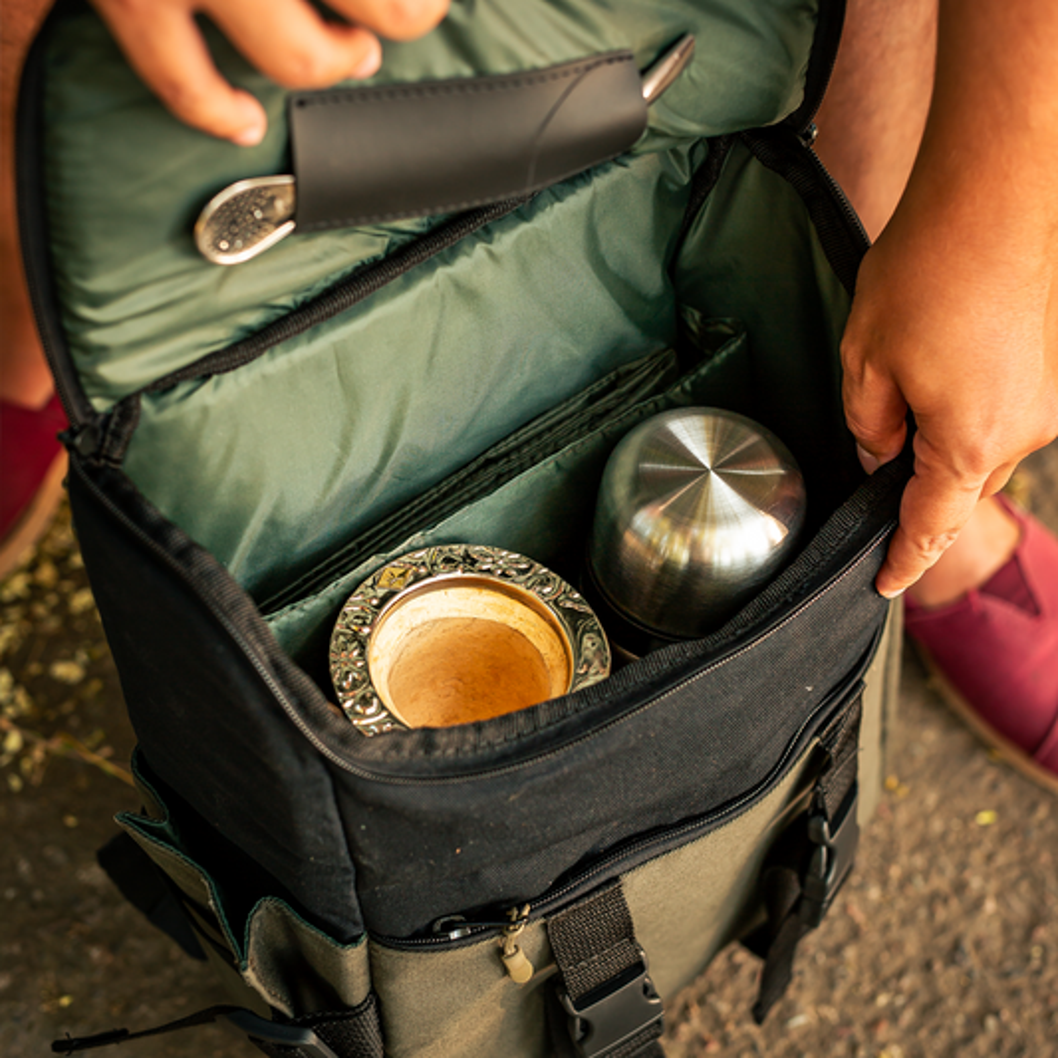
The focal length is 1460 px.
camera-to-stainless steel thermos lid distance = 52.7 cm
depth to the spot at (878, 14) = 62.2 cm
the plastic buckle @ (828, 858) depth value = 54.5 cm
